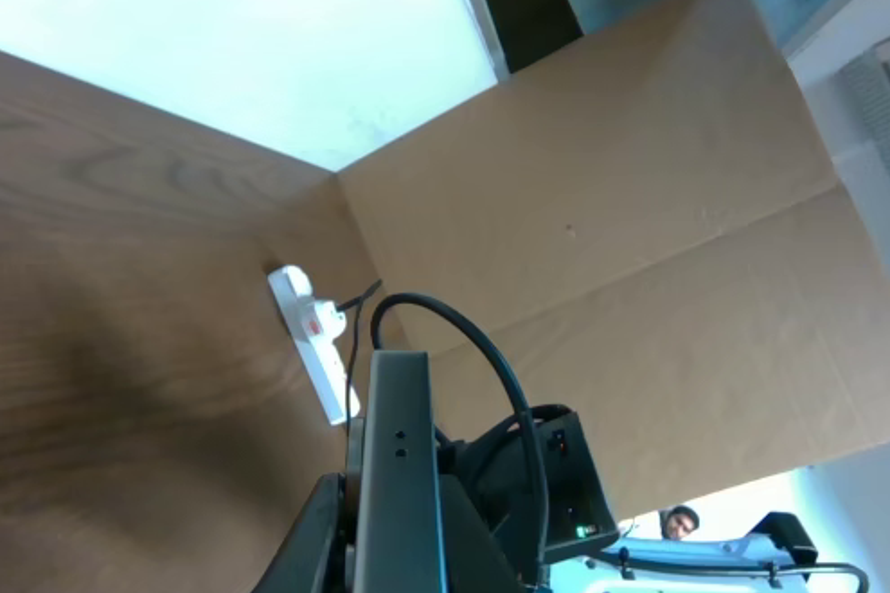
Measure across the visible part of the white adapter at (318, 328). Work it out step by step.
True size: about 16.8 cm
Opposite edges: (291, 266), (344, 385)
Size in pixels = sqrt((344 - 291)^2 + (385 - 266)^2) = 130 px
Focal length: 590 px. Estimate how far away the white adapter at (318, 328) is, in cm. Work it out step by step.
Distance from the camera = focal length * true size / size in pixels = 590 * 16.8 / 130 = 76.2 cm
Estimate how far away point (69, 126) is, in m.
0.521
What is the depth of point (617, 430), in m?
1.016
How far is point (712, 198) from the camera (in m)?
0.951
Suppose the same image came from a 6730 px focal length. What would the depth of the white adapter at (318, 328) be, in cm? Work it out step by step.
Distance from the camera = focal length * true size / size in pixels = 6730 * 16.8 / 130 = 869.7 cm
